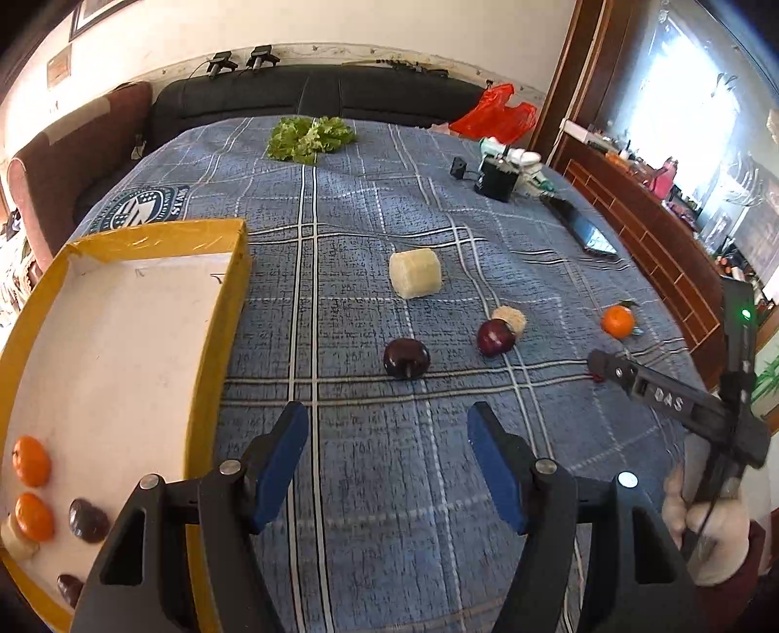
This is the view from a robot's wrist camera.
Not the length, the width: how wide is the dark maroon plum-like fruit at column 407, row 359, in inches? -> approximately 1 in
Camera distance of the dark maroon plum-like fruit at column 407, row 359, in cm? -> approximately 18 cm
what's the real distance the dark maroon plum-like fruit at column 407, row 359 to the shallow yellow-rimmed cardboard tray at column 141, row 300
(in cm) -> approximately 22 cm
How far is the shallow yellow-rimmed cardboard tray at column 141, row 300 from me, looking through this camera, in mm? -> approximately 187 mm
